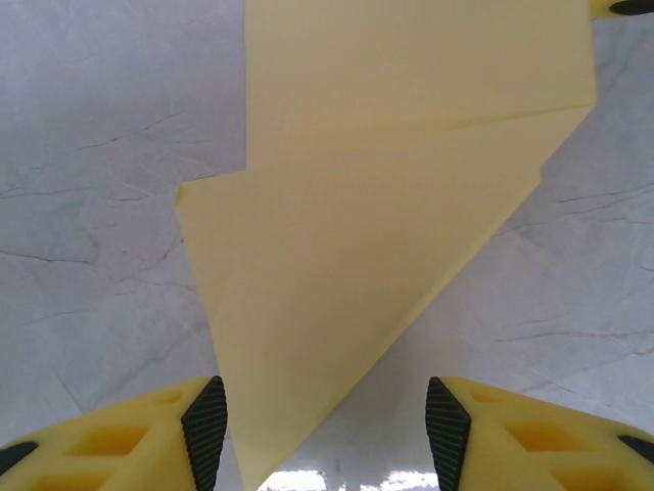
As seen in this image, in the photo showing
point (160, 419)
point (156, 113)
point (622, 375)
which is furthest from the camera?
point (156, 113)

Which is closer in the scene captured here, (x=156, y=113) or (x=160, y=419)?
(x=160, y=419)

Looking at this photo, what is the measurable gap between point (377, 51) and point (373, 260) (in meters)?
0.073

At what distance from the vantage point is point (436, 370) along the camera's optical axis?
0.127 meters

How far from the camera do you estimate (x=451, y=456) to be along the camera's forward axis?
0.256ft

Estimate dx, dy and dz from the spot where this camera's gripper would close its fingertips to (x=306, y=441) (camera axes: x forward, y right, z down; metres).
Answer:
(0.036, -0.006, 0.027)

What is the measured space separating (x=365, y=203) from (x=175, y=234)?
66 mm

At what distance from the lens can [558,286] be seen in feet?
0.414

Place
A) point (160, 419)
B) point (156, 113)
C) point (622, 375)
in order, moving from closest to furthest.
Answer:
1. point (160, 419)
2. point (622, 375)
3. point (156, 113)

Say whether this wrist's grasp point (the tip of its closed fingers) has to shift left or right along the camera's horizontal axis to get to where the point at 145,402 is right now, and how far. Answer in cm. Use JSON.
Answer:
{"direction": "left", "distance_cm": 3.5}

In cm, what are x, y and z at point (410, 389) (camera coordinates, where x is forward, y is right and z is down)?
(12.7, 2.8, 4.5)

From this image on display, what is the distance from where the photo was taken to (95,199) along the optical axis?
0.143 m

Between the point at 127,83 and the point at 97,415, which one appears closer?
the point at 97,415

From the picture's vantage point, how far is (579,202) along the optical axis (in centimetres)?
12.8

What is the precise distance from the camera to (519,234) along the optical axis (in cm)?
12.9

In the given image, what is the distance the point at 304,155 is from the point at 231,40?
52 mm

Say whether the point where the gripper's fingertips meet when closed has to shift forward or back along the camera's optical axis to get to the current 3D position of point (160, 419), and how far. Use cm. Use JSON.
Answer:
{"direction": "back", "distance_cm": 2.3}

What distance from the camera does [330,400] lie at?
0.129 meters

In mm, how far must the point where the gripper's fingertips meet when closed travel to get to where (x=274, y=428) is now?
47

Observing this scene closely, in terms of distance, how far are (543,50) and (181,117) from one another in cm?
12.7

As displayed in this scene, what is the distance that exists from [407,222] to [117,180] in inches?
4.07

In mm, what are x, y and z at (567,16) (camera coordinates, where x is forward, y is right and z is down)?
(134, 83, -78)

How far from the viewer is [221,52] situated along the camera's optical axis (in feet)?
0.474

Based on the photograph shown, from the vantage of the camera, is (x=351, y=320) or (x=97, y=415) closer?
(x=97, y=415)

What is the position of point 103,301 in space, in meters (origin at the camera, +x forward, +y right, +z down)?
(0.139, -0.076, 0.019)

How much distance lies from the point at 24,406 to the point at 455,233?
15.9cm

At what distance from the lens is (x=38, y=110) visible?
0.149m
